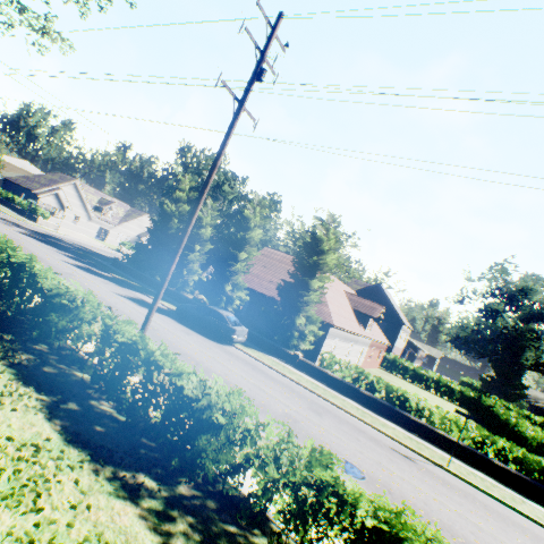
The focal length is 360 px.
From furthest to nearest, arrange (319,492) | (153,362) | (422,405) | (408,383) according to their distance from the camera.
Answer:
(408,383)
(422,405)
(153,362)
(319,492)

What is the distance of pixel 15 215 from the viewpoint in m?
38.7

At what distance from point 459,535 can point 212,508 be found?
779cm

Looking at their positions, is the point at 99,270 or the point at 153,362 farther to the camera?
the point at 99,270

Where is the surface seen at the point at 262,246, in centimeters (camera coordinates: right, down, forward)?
(-126, -292, 4032)

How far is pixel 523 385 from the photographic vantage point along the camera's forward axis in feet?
247

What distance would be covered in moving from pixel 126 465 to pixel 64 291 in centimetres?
559

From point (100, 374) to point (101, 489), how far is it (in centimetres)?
325

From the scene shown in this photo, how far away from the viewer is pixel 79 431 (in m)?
7.03

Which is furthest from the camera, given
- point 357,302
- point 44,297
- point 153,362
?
point 357,302

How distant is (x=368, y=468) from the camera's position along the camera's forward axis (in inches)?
490

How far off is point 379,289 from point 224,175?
31.5 meters

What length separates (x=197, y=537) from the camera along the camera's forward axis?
232 inches

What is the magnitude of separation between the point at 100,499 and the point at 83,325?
4.74 metres

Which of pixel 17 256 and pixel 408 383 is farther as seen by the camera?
pixel 408 383

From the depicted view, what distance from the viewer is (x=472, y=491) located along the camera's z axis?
15262 mm

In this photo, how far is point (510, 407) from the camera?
5721 centimetres

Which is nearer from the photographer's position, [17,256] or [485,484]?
[17,256]

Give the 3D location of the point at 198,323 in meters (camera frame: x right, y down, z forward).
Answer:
(-4.61, 3.14, 22.17)

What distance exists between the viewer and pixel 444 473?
631 inches

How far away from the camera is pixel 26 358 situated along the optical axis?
8.72 m

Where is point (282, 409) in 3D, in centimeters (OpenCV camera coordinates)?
(33, 529, 1435)

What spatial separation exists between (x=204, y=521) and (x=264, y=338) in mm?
18711
